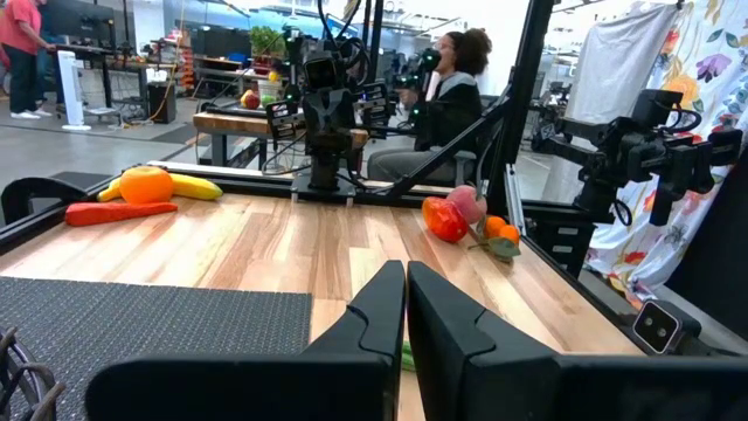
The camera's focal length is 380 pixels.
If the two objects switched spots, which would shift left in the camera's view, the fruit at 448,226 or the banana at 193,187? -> The fruit.
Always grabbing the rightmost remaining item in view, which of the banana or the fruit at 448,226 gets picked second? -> The banana.
